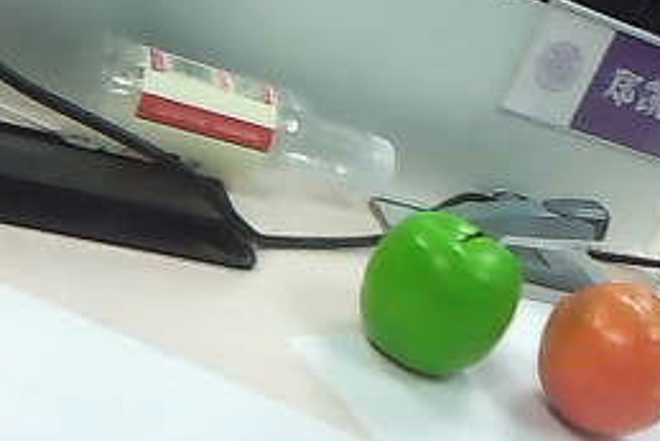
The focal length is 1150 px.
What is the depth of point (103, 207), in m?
0.59
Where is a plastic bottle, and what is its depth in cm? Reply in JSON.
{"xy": [243, 131], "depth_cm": 66.9}
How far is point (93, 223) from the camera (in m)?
0.58
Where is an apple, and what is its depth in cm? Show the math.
Pixel: (442, 284)
Edges: (374, 252), (499, 335)
Span in pixels = √((499 − 374)² + (335 − 252)²) = 150 px
Physical span ≈ 7.5 cm
Depth = focal length × physical span ÷ span in pixels = 1150 × 7.5 ÷ 150 = 57.5 cm
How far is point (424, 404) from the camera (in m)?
0.56
